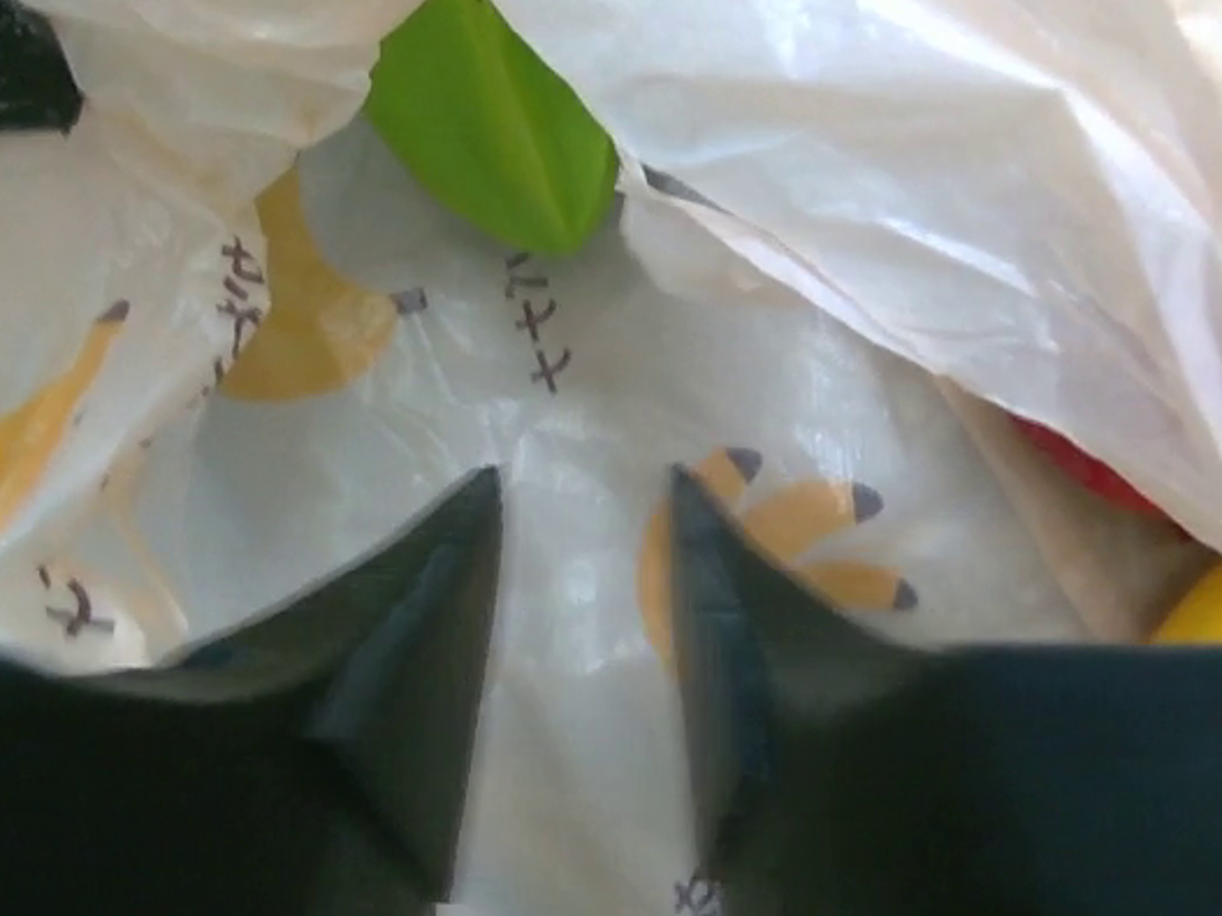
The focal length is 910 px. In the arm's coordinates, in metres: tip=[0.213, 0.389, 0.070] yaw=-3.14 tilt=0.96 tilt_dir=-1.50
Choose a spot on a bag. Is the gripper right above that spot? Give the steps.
Bag: pixel (553, 388)
Going straight down, the gripper lands at: (619, 483)
Gap right in the picture ≈ -0.015 m
Gap up in the picture ≈ 0.021 m
Picture right, in the arm's axes = (cos(yaw), sin(yaw)) = (cos(-3.14), sin(-3.14)) = (-1.000, -0.002)
Picture up, in the arm's axes = (-sin(yaw), cos(yaw)) = (0.002, -1.000)
Move = gap right × picture right + gap up × picture up = -0.015 × (-1.000, -0.002) + 0.021 × (0.002, -1.000) = (0.015, -0.021) m
New position = tip + move = (0.213, 0.389) + (0.015, -0.021) = (0.228, 0.368) m
Distance to move = √(0.015² + (-0.021)²) = 0.026 m
Lined up (within 0.02 m)? 0.026 ≥ 0.02, so no
